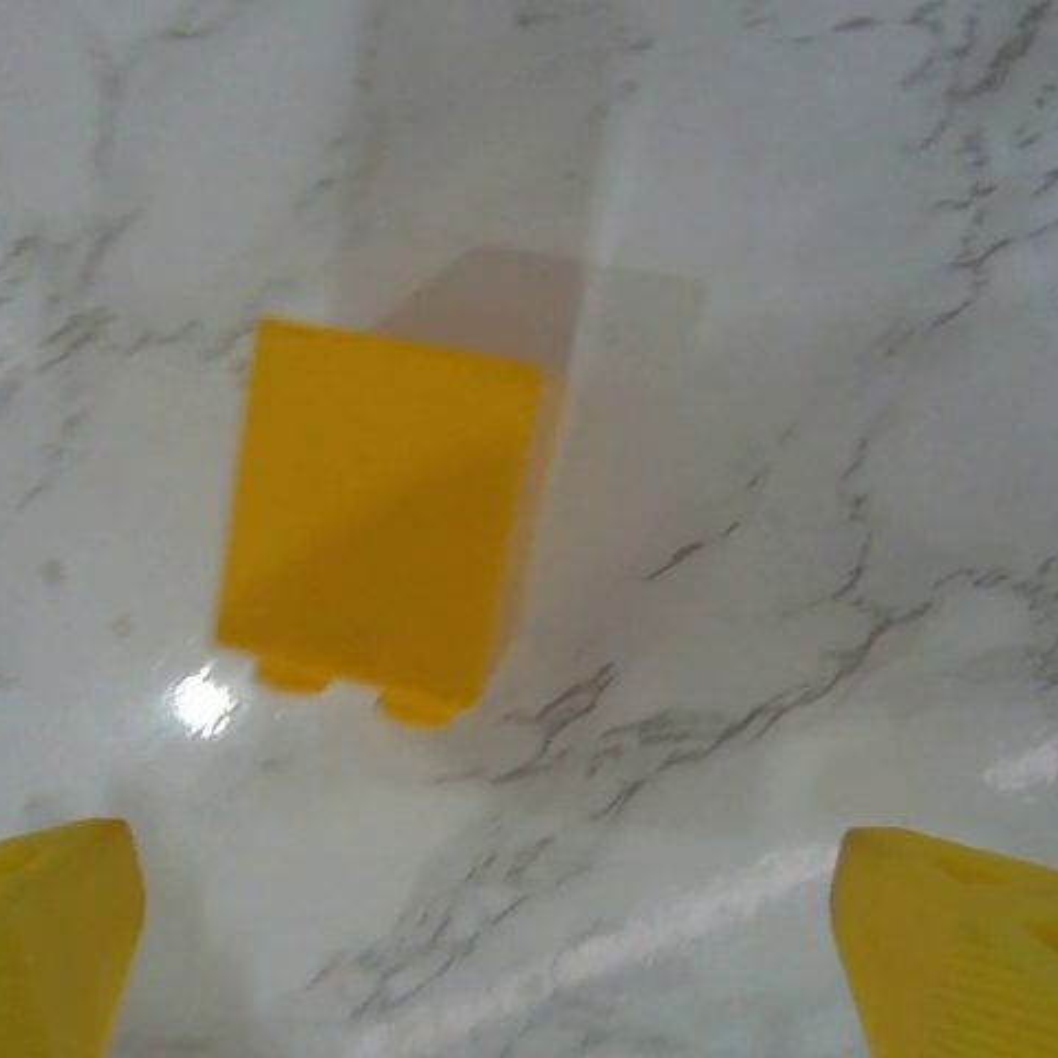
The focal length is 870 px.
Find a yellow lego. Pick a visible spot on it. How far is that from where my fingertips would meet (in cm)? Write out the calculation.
Where the fingertips would meet: at (487, 871), depth ≈ 9.3 cm
Yellow lego: at (391, 452), depth ≈ 9.3 cm
Forward = object depth − fingertip depth = 9.3 − 9.3 = 0.0 cm
Right of the fingertips ≈ -1.0 cm
Down from the fingertips ≈ -4.5 cm
Total distance = √(forward² + right² + down²) = √(0.0² + (-1.0)² + (-4.5)²) = 4.6 cm
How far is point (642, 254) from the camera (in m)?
0.115
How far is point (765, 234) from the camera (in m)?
0.112
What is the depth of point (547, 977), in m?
0.132
